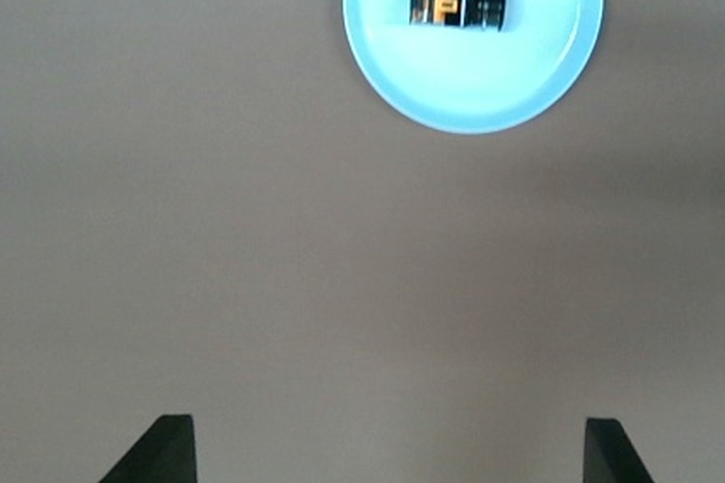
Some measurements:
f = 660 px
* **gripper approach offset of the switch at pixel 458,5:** 0.308 m
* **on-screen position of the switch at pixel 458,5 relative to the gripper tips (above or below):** above
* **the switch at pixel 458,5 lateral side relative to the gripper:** right
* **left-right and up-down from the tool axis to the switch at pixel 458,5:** right by 0.028 m; up by 0.172 m
